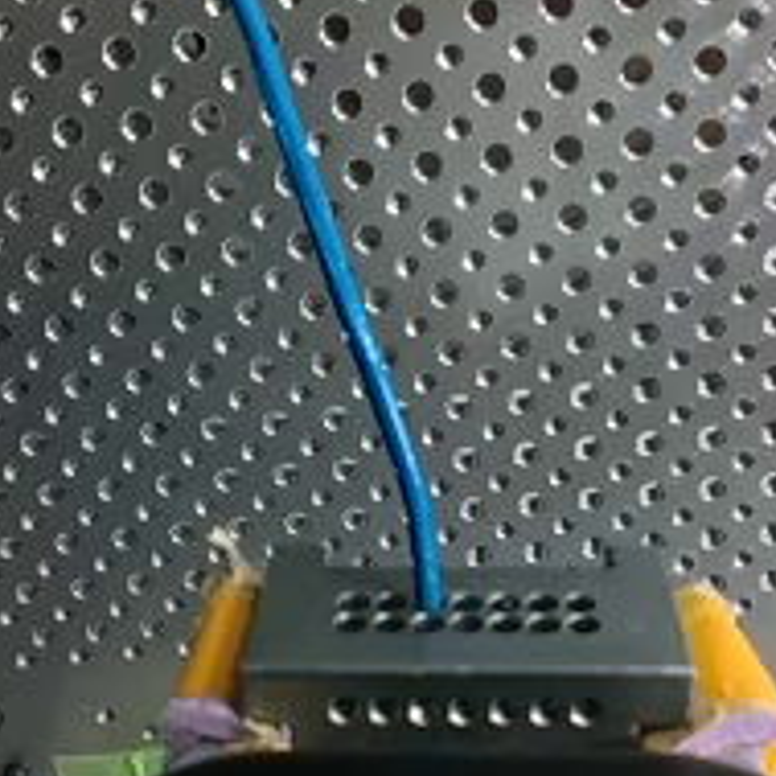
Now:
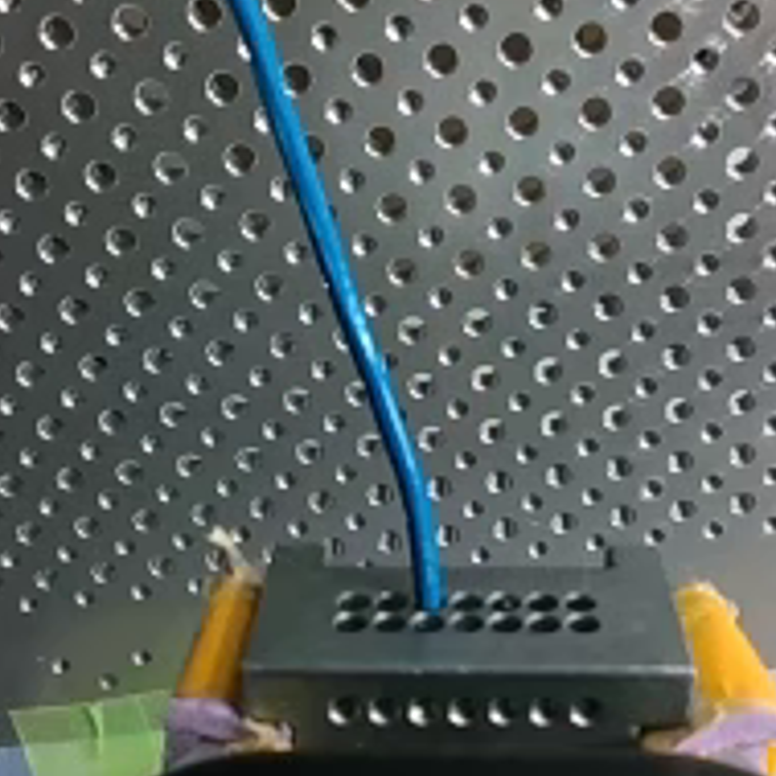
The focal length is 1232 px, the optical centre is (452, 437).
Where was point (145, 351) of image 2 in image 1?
[204, 419]
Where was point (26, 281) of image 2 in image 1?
[95, 351]
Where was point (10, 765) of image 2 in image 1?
out of view
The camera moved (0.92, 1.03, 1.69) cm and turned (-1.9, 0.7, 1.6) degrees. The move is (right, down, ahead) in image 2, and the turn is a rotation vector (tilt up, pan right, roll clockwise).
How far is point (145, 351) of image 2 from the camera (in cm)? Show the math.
Same point in image 1: (204, 419)
Lens distortion: small
Without the rotation = (204, 419) rotated by (1.9, -0.7, -1.6) degrees = (187, 385)
Shift in x = 187 - 145 = 42 px
Pixels from centre = 187 - 452 = -265 px
Depth = (focal length * move right - pixels from centre * move ahead) / shift = (1232 * 0.92 - (-265) * 1.69) / 42 = (1133.44 - (-447.85)) / 42 = 1581.29 / 42 = 37.6 cm
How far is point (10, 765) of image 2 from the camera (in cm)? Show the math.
Same point in image 1: out of view, so can't triangulate
Depth by eye ≈ 58.2 cm
